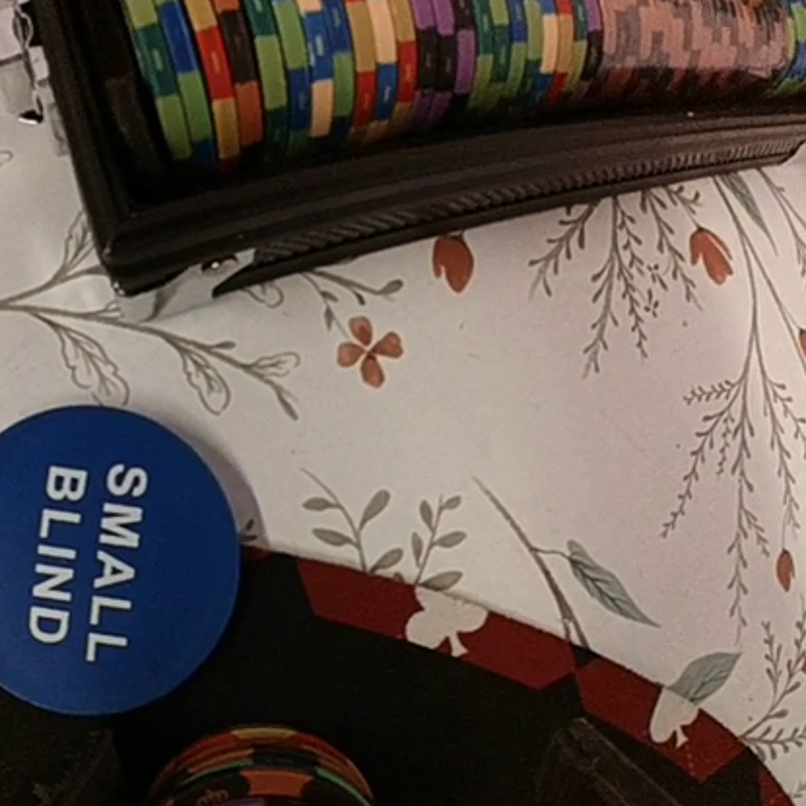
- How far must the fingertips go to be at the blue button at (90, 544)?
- It's 5.0 centimeters.
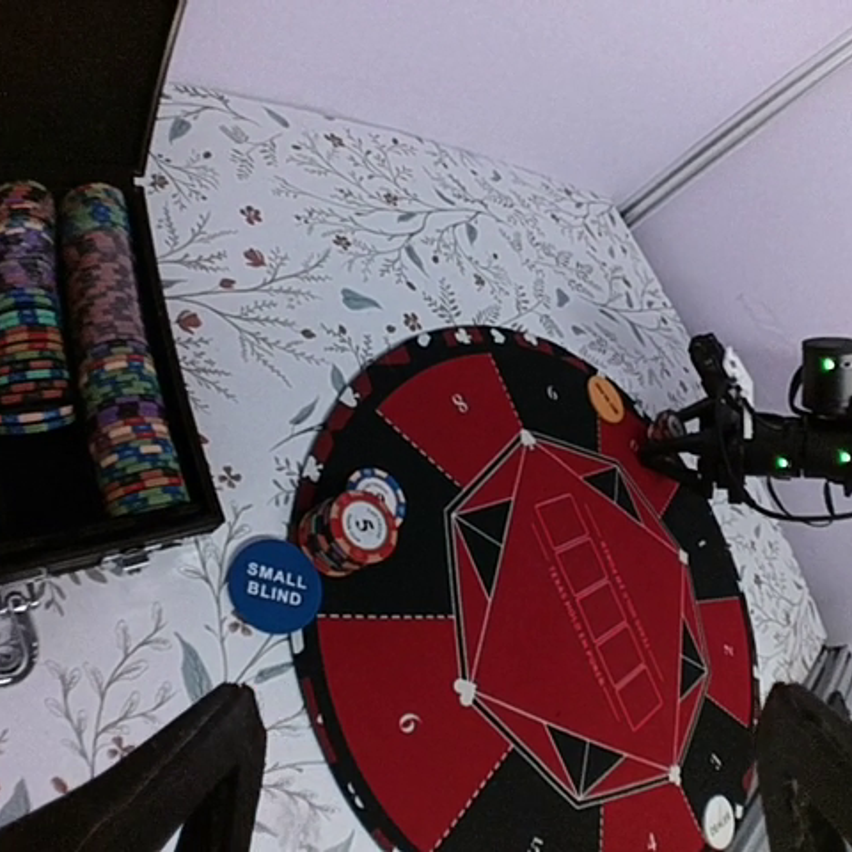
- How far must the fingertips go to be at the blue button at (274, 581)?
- It's 21.9 centimeters.
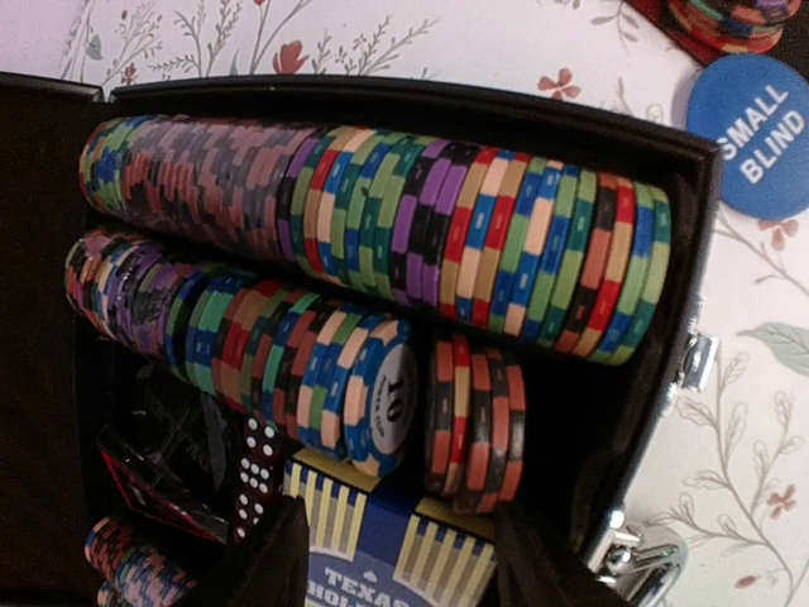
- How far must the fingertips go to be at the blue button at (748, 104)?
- It's 14.3 centimeters.
